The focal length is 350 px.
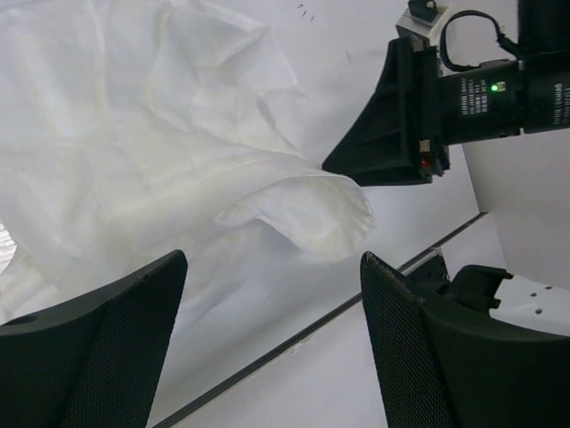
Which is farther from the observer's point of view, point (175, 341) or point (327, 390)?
point (327, 390)

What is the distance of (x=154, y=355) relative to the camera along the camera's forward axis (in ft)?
0.377

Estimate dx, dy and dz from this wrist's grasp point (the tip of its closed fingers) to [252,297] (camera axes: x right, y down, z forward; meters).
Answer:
(-0.032, 0.077, 0.262)

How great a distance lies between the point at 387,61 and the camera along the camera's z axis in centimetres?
28.3

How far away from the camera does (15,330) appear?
65 mm

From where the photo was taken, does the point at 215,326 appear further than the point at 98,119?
Yes

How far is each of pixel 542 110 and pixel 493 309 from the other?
0.811 ft

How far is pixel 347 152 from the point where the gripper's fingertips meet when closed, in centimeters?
18.0

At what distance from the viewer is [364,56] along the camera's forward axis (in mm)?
546

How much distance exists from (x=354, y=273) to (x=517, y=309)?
19.8 centimetres

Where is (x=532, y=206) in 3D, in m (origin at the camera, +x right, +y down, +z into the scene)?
(0.452, -0.020, 0.634)

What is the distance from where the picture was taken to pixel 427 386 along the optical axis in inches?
3.05

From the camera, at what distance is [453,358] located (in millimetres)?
66

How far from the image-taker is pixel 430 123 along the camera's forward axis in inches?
10.67

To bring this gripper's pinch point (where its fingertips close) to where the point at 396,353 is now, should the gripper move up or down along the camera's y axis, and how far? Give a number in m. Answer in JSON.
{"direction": "down", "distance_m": 0.022}

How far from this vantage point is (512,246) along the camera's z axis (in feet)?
2.248

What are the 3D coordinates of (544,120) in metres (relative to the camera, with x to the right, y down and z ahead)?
(0.186, -0.069, 0.248)

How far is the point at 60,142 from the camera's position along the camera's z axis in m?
0.316

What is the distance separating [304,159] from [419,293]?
383 millimetres

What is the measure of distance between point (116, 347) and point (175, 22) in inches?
15.51

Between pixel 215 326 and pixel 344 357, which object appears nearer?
pixel 215 326

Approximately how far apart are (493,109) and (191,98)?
11.44 inches

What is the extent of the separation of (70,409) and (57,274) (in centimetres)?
28.7

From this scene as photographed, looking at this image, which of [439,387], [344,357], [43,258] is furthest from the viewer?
[344,357]

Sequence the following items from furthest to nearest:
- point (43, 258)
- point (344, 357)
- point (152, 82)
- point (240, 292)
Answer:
point (344, 357)
point (240, 292)
point (152, 82)
point (43, 258)

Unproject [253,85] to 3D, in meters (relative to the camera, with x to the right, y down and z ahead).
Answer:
(-0.039, -0.164, 0.434)

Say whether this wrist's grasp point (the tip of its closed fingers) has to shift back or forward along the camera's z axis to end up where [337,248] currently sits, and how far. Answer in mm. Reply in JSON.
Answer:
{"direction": "forward", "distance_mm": 171}
